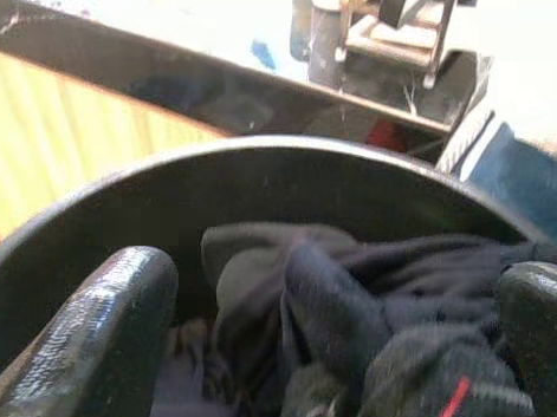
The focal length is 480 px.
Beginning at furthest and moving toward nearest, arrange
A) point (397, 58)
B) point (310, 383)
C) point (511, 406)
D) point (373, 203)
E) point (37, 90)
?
point (37, 90), point (397, 58), point (373, 203), point (310, 383), point (511, 406)

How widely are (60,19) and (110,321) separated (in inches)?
28.37

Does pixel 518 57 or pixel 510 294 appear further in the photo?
pixel 518 57

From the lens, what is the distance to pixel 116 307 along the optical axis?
0.073 m

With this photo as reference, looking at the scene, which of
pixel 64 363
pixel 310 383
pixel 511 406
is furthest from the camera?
pixel 310 383

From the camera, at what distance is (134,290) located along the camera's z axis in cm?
7.9

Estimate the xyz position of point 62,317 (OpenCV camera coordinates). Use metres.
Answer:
(-0.031, 0.016, 0.069)

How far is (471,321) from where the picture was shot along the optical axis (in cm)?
18.5

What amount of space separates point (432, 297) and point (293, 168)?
0.397 feet

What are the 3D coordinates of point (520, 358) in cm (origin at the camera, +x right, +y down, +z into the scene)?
(4.9, 3.0, 9.3)

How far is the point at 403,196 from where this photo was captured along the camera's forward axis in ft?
0.941

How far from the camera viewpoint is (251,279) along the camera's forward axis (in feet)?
0.984

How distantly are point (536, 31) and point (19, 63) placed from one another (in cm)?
75.4

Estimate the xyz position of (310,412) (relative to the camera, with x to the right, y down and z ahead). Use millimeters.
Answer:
(12, 76, 174)

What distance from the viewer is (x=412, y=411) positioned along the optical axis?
0.138 metres

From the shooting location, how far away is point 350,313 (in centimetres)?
18.7

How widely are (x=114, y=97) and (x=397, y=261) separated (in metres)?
0.586

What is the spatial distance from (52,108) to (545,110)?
2.447ft

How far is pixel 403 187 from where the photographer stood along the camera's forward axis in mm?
285

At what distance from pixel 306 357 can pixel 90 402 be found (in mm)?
155

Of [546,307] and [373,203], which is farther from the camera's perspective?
[373,203]

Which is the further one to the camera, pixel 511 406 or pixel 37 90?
pixel 37 90

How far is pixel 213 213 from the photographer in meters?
0.324
